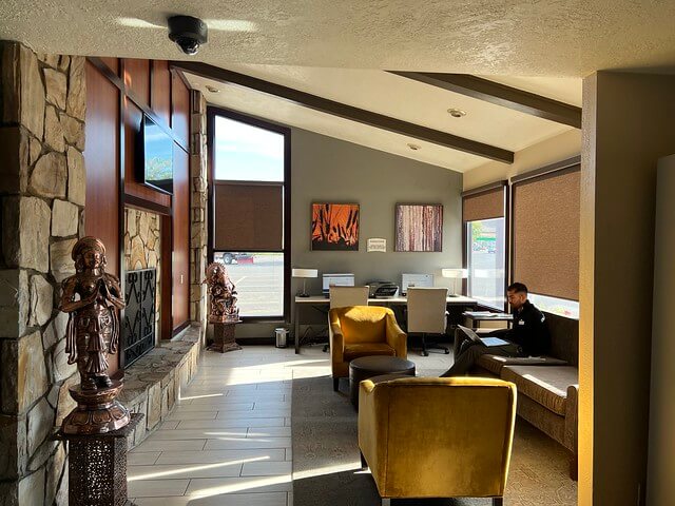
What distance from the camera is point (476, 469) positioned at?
2.47 metres

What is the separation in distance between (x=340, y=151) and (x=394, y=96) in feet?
7.72

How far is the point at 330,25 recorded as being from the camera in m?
1.79

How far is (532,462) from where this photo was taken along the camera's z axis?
3.28 m

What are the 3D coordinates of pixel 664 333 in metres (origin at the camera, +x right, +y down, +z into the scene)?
(1.43, 0.35, 2.12)

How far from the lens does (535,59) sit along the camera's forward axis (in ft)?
6.90

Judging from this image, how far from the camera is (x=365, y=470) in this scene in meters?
3.12

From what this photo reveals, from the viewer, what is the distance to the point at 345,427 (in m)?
3.90

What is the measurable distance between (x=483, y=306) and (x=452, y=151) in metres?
2.21

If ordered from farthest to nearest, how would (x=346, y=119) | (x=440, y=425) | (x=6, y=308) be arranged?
(x=346, y=119) → (x=440, y=425) → (x=6, y=308)

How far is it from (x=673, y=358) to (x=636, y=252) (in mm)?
482

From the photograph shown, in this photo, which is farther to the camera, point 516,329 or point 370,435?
point 516,329

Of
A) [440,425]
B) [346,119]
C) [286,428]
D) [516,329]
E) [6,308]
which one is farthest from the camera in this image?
[346,119]

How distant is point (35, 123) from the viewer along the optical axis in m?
2.14

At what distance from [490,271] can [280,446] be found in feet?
14.3

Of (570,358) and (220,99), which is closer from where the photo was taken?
(570,358)

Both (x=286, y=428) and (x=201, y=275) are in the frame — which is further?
(x=201, y=275)

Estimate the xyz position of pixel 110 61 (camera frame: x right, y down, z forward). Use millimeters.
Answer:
(-1726, -1454, 3705)

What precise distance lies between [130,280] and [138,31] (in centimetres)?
295

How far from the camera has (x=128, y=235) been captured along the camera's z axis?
4336 millimetres

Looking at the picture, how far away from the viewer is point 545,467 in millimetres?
3205

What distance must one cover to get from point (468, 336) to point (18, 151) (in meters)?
4.01

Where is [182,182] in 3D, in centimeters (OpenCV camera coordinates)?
(-198, -90, 626)
